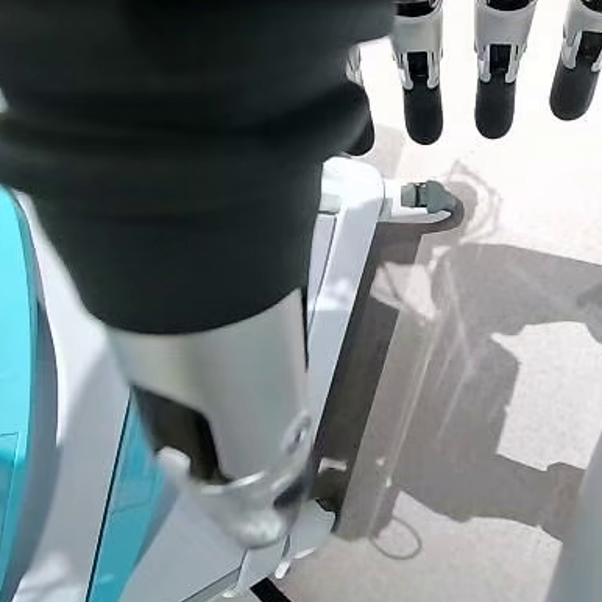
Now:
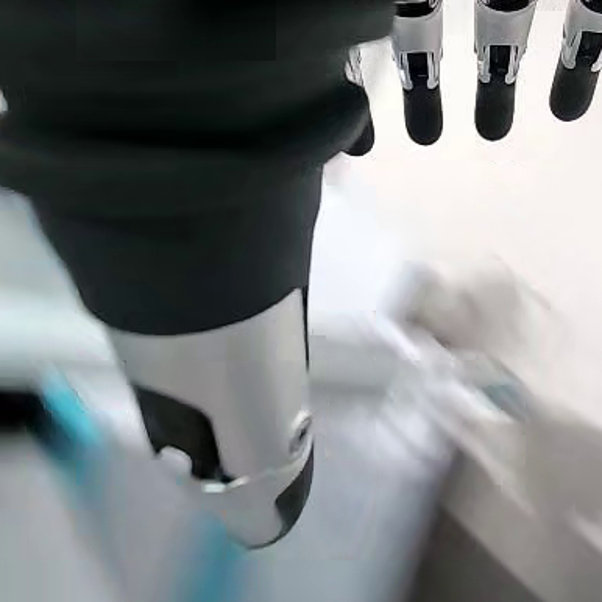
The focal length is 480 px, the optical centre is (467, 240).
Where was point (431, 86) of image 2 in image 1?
on the gripper
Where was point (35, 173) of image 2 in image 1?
on the gripper
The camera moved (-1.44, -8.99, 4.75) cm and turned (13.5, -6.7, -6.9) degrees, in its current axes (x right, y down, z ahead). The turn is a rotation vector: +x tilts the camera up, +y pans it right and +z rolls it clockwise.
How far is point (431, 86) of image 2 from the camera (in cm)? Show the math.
In image 1: it moves with the camera, so can't triangulate
Depth ≈ 15.1 cm
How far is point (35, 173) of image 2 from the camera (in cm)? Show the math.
In image 1: it moves with the camera, so can't triangulate
Depth ≈ 4.6 cm
